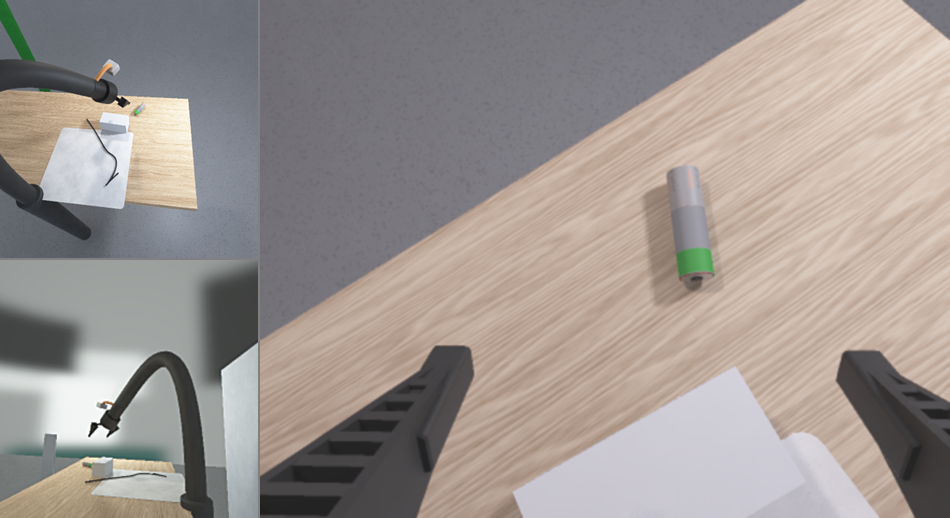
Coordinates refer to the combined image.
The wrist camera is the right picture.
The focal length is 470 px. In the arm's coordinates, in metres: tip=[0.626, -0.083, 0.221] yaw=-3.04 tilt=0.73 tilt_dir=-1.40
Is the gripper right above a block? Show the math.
Block: at (674, 463)
Where the gripper would land if lowered straight down: (649, 389)
Gap right in the image: about 0.011 m
Gap up in the image: about -0.034 m
Image right, in the arm's axes = (cos(yaw), sin(yaw)) = (cos(-3.04), sin(-3.04)) = (-0.995, -0.101)
Image up, in the arm's axes = (-sin(yaw), cos(yaw)) = (0.101, -0.995)
Move = gap right * image right + gap up * image up = 0.011 * (-0.995, -0.101) + (-0.034) * (0.101, -0.995) = (-0.014, 0.033) m
Goal = tip + move = (0.626, -0.083) + (-0.014, 0.033) = (0.612, -0.050) m
Length of the move = sqrt((-0.014)^2 + 0.033^2) = 0.036 m
Lined up (within 0.02 m)? 0.036 >= 0.02, so no
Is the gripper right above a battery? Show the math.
Battery: at (689, 224)
Where the gripper would land if lowered straight down: (649, 389)
Gap right in the image: about 0.026 m
Gap up in the image: about 0.094 m
Image right, in the arm's axes = (cos(yaw), sin(yaw)) = (cos(-3.04), sin(-3.04)) = (-0.995, -0.101)
Image up, in the arm's axes = (-sin(yaw), cos(yaw)) = (0.101, -0.995)
Move = gap right * image right + gap up * image up = 0.026 * (-0.995, -0.101) + 0.094 * (0.101, -0.995) = (-0.016, -0.096) m
Goal = tip + move = (0.626, -0.083) + (-0.016, -0.096) = (0.610, -0.179) m
Length of the move = sqrt((-0.016)^2 + (-0.096)^2) = 0.097 m
Lined up (within 0.02 m)? 0.097 >= 0.02, so no
